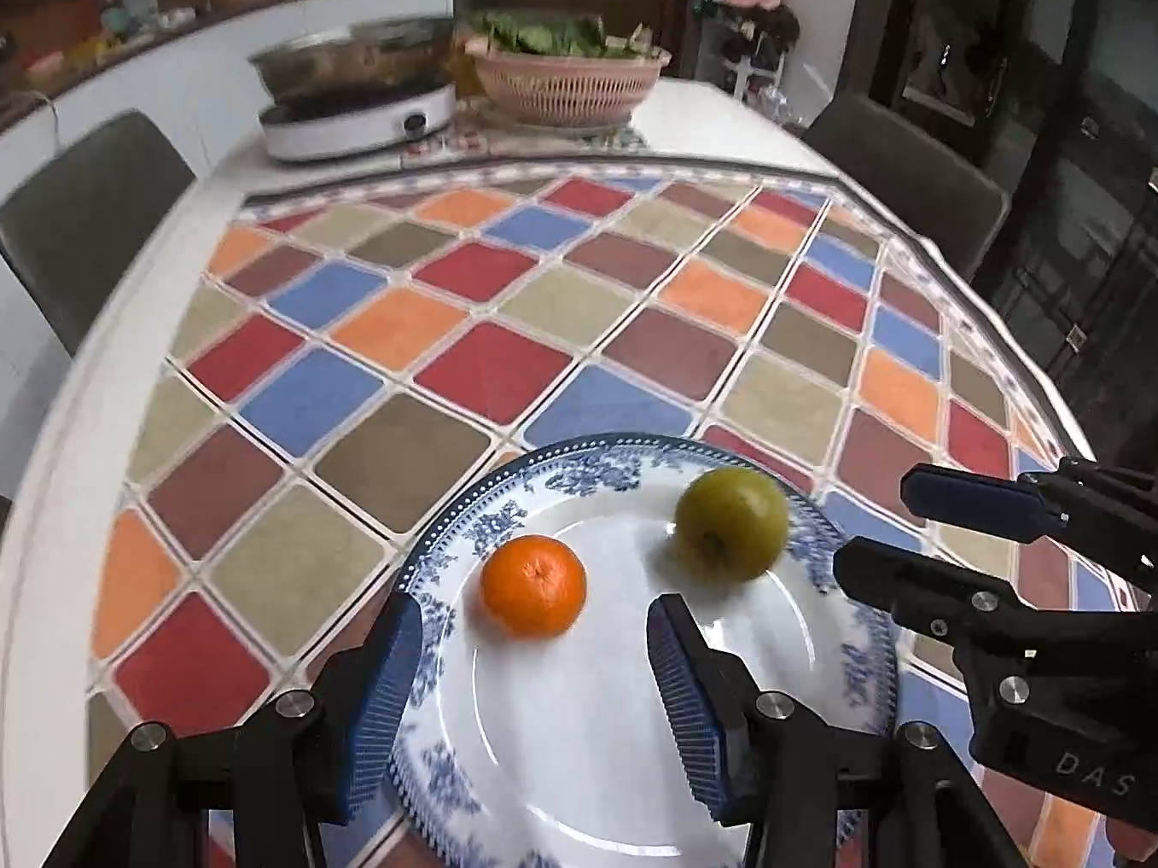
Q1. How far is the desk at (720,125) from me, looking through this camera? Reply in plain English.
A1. The z-distance from the camera to the desk is 61.9 cm.

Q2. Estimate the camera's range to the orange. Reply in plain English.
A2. The camera is separated from the orange by 18.2 cm.

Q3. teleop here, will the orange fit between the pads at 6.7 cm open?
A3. Yep.

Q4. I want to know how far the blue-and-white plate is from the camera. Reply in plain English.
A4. As far as I can tell, the blue-and-white plate is 18.0 cm from the camera.

